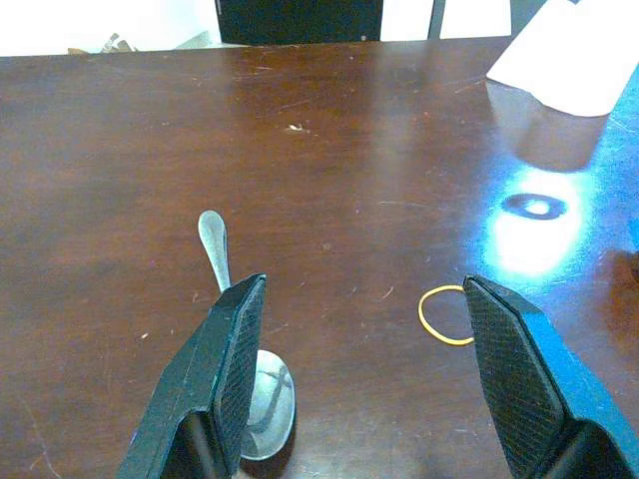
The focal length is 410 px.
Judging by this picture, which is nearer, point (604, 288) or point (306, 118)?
point (604, 288)

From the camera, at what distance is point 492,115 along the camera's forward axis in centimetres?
42.6

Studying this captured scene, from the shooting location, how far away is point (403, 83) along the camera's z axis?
49.1 centimetres

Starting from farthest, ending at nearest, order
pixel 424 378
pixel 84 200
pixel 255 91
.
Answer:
pixel 255 91, pixel 84 200, pixel 424 378

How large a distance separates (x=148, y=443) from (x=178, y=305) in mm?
184

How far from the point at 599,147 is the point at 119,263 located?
0.421 meters

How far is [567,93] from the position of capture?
0.417m

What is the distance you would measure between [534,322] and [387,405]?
12.4 cm

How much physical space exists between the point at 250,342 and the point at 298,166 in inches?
11.03

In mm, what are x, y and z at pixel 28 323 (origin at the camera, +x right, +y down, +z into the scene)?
(-167, 50, 229)

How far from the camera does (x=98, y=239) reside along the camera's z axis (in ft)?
0.927

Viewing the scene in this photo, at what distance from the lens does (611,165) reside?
350mm

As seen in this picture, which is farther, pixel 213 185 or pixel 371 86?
pixel 371 86

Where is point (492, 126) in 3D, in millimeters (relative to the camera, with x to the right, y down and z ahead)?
(176, -112, 409)

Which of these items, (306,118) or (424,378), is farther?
(306,118)

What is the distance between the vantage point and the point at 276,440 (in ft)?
0.534

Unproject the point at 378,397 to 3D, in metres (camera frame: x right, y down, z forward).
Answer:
(0.028, 0.077, 0.192)

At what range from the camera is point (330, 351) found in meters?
0.212

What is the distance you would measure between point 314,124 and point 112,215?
21.3 centimetres

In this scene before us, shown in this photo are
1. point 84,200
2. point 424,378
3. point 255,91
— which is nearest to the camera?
point 424,378

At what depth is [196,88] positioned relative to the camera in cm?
48.6

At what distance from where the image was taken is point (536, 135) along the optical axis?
15.47 inches

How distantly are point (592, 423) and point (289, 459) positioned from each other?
0.449 feet
